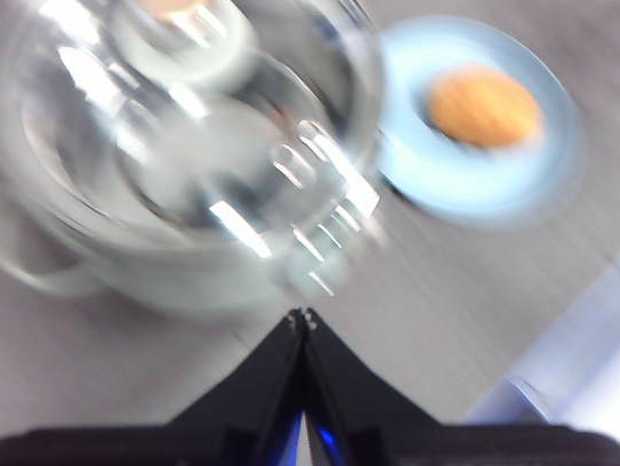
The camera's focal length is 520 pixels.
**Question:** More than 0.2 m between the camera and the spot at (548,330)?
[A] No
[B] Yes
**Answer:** [B]

